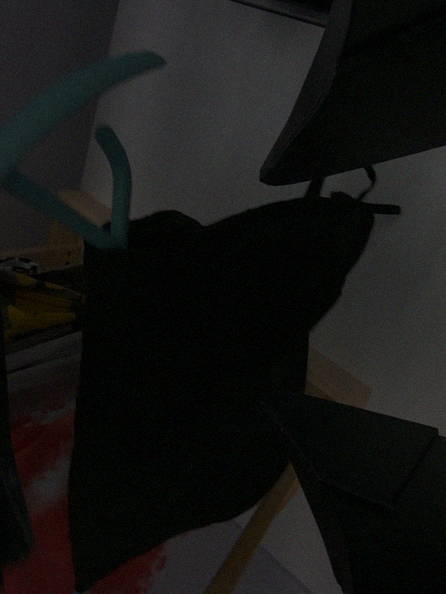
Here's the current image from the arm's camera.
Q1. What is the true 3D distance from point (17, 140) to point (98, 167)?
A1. Approximately 582 mm.

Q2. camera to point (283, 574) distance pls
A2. Approximately 589 mm.

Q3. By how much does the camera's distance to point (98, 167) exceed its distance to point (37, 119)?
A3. Approximately 528 mm.

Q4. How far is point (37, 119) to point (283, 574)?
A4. Approximately 727 mm.

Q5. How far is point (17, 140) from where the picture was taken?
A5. Approximately 88 mm.

